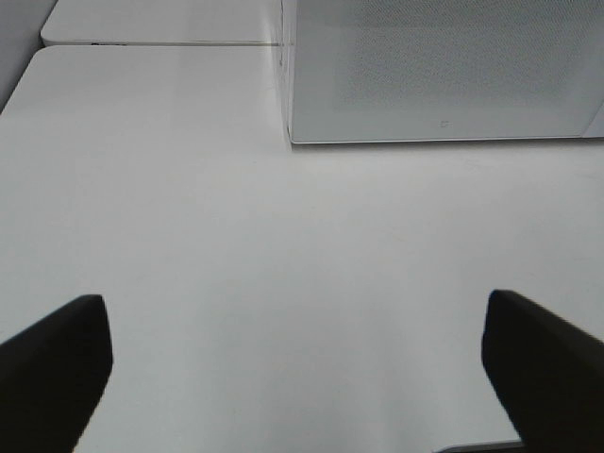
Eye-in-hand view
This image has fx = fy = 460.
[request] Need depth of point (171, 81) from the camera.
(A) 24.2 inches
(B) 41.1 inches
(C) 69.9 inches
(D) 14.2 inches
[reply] (A) 24.2 inches
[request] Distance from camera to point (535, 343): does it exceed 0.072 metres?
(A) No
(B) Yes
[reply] (B) Yes
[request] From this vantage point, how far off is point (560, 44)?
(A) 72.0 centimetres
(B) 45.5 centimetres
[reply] (B) 45.5 centimetres
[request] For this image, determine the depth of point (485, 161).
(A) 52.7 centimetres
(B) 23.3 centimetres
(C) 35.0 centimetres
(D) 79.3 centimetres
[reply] (A) 52.7 centimetres
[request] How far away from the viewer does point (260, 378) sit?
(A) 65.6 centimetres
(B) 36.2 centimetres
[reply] (B) 36.2 centimetres
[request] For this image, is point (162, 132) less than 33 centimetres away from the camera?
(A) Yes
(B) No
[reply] (B) No
